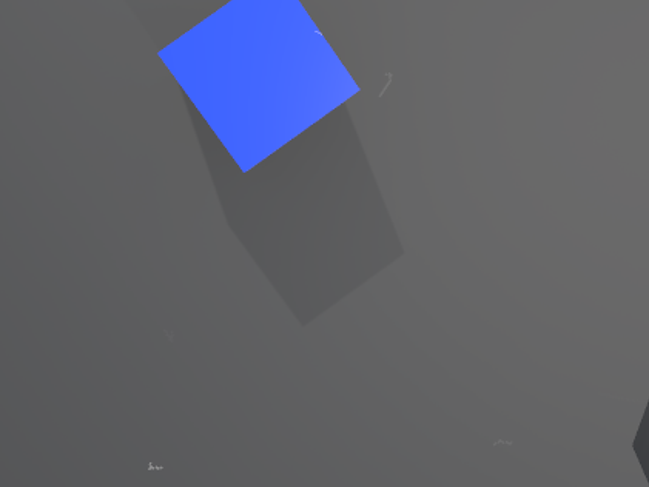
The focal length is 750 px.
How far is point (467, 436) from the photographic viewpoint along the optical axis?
231mm

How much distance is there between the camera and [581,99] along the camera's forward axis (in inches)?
8.81

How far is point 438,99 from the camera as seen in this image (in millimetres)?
220

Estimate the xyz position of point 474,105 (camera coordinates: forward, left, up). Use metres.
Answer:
(0.221, -0.044, 0.041)

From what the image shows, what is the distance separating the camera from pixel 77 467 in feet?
0.729

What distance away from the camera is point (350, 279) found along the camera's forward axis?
8.80 inches

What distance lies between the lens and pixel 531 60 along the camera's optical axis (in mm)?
221

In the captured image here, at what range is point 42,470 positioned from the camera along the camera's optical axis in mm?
222

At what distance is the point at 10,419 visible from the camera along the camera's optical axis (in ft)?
0.719

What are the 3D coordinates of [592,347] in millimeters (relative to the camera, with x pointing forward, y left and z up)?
(232, -82, -32)
